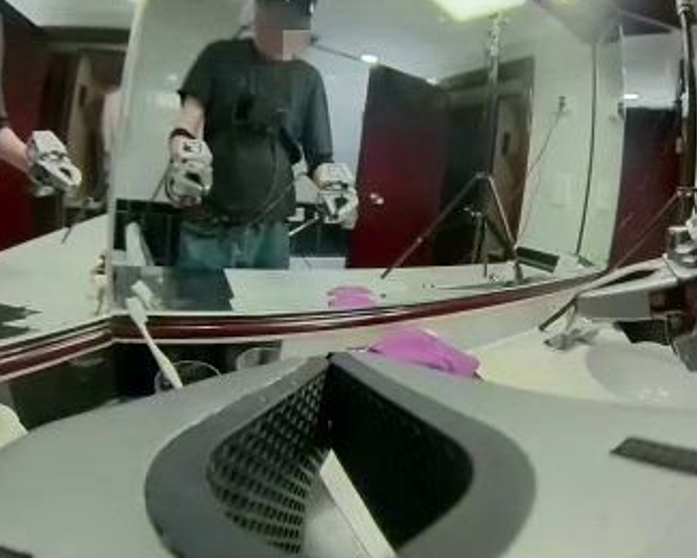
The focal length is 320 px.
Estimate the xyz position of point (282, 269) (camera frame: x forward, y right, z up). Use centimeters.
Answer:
(114.7, -23.6, 3.0)

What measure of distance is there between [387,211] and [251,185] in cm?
124.2

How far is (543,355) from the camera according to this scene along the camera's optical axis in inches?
28.47

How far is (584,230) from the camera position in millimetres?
1374

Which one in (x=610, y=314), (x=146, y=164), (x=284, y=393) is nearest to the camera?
(x=284, y=393)

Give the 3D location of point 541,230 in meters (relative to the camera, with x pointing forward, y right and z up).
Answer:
(1.555, 1.009, 0.209)

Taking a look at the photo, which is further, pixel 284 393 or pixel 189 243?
pixel 189 243

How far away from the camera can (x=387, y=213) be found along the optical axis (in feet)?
6.809

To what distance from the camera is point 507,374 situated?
64.1cm

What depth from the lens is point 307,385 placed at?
0.325ft

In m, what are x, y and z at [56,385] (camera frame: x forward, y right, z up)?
(0.306, -0.335, -0.148)

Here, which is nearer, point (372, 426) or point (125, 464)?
point (125, 464)

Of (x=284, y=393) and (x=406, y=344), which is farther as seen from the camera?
(x=406, y=344)

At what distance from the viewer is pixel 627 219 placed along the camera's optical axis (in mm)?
1244

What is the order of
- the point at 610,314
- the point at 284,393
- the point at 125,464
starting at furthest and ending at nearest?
the point at 610,314
the point at 284,393
the point at 125,464

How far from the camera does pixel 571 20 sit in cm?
97.7

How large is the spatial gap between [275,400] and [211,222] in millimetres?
1009

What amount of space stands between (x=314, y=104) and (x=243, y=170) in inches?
14.01

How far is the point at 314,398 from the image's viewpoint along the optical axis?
0.101 metres

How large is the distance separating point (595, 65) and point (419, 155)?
3.928 feet

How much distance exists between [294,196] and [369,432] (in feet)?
3.484

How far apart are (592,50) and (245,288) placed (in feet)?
6.162

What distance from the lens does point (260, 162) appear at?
961 millimetres
